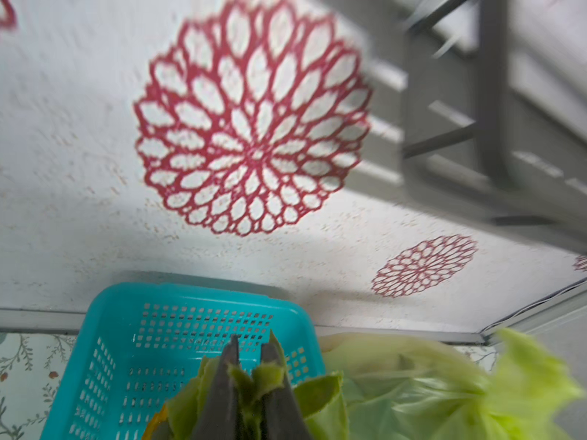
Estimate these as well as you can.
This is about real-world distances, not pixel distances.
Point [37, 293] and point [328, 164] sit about 36.8 cm from each other.
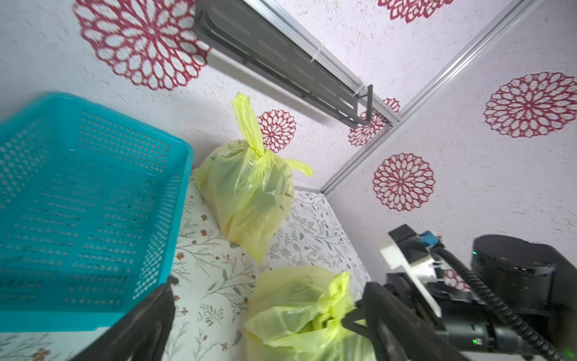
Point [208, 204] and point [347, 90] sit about 48.0 cm from each other.
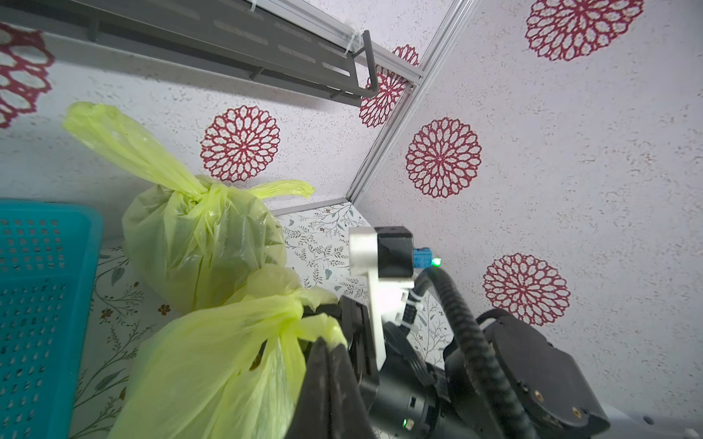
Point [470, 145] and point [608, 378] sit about 57.2 cm from each other.
